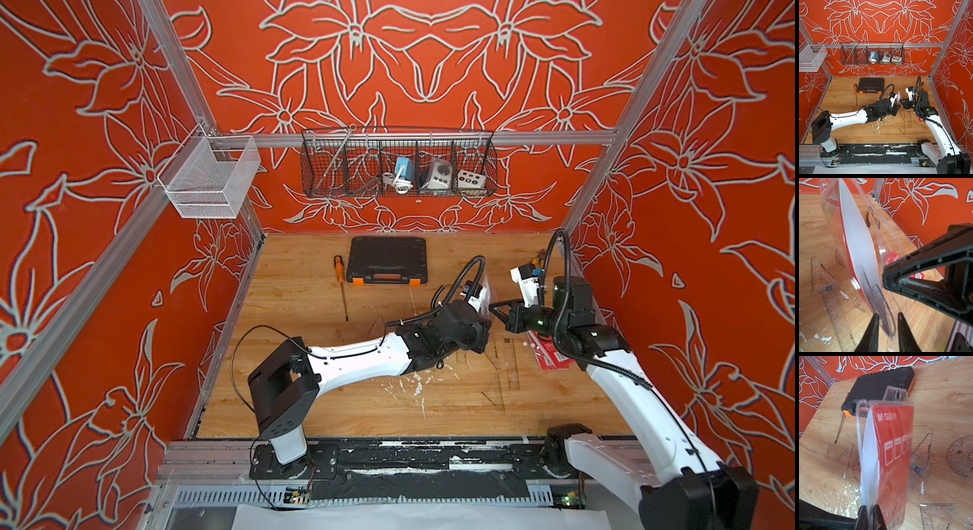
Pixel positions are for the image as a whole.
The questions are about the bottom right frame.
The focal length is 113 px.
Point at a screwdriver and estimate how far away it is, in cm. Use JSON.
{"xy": [839, 430], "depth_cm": 52.9}
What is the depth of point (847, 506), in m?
0.347
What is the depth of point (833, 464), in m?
0.456
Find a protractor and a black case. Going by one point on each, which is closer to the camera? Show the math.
Protractor: at (966, 456), depth ≈ 25.2 cm
Black case: at (880, 383), depth ≈ 42.3 cm
Comparison: 25.2 < 42.3
Answer: protractor
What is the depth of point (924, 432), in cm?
32.2
